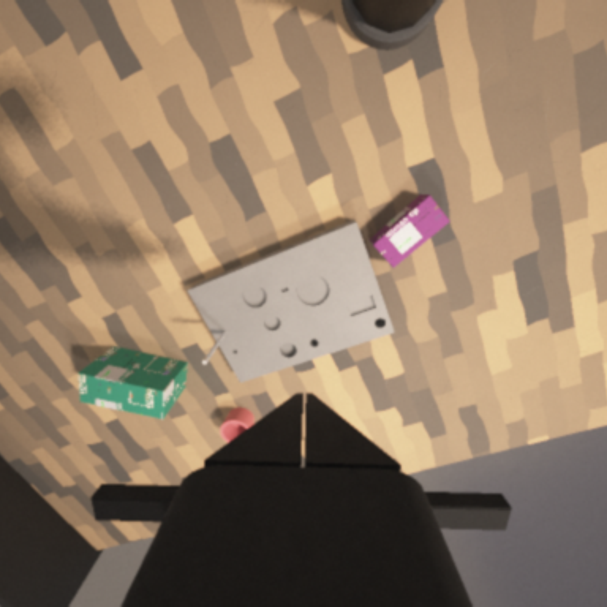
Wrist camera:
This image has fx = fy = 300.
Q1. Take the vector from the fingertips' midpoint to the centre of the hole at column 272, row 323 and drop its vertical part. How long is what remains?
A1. 3.0 inches

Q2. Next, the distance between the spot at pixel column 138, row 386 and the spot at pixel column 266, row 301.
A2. 7.3 inches

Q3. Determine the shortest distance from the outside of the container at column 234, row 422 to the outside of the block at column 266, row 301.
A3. 2.4 inches

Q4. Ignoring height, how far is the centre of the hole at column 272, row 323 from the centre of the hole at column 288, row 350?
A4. 1.6 inches

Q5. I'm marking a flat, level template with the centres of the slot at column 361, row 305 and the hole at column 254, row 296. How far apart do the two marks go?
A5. 4.9 inches

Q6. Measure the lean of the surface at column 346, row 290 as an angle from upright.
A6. 90 degrees

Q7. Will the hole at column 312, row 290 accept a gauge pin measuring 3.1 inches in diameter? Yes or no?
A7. no

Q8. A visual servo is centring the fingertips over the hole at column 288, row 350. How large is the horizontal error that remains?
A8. 3.9 inches

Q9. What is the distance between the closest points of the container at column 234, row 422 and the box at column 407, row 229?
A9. 11.4 inches

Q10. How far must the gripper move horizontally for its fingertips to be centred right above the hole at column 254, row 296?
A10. 3.0 inches

